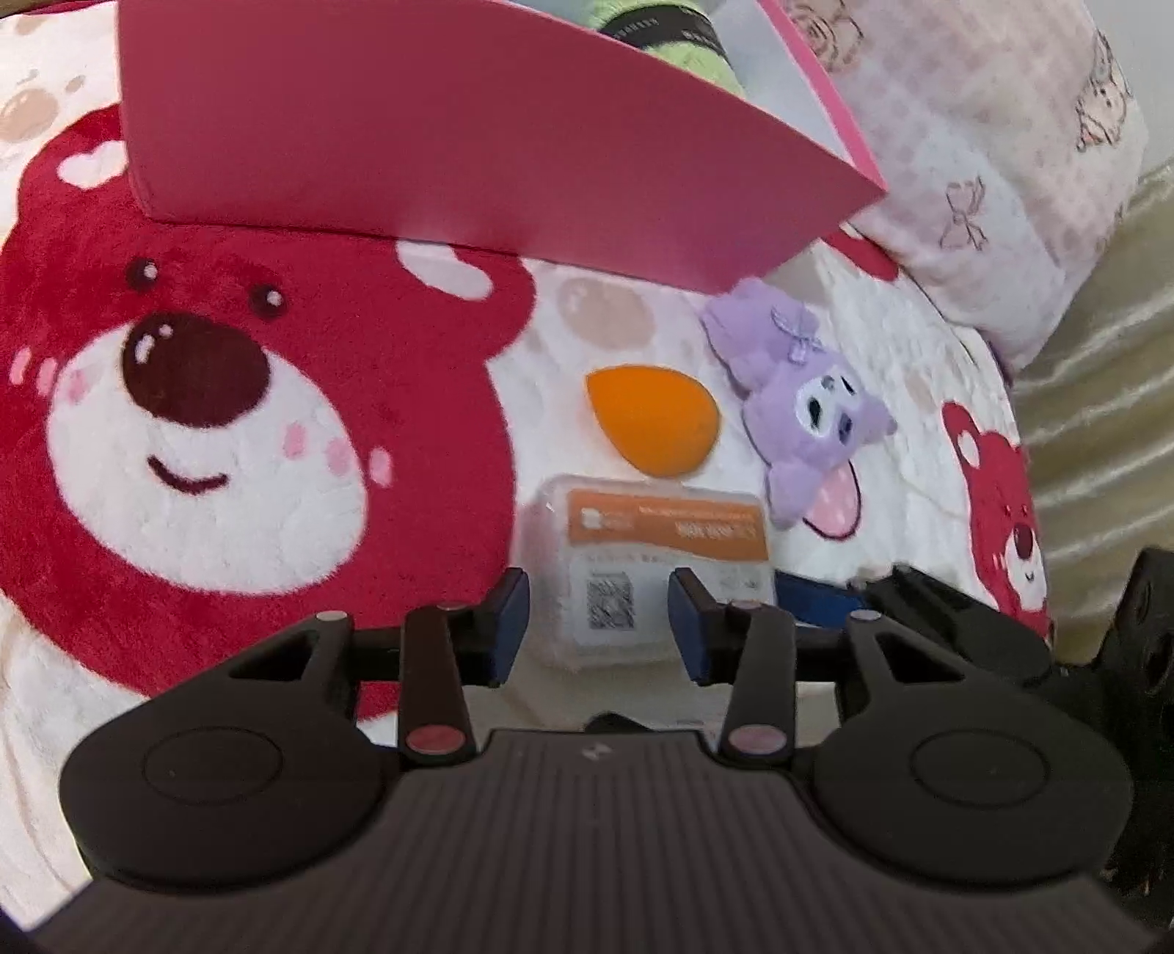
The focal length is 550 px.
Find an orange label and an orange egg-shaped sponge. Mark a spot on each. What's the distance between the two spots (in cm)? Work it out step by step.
Orange label: at (660, 529), depth ≈ 16.5 cm
Orange egg-shaped sponge: at (650, 425), depth ≈ 19.6 cm
Gap in the image plane ≈ 3.3 cm
Depth gap = 19.6 - 16.5 = 3.1 cm
Distance = √(gap in the image plane² + depth gap²) = √(3.3² + 3.1²) = 4.5 cm
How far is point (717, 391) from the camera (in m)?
0.249
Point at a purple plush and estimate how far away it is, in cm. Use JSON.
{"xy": [807, 418], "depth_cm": 23.1}
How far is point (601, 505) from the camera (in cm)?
15.9
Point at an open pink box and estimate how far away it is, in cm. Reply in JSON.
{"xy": [439, 147], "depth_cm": 14.9}
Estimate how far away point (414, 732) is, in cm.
6.1
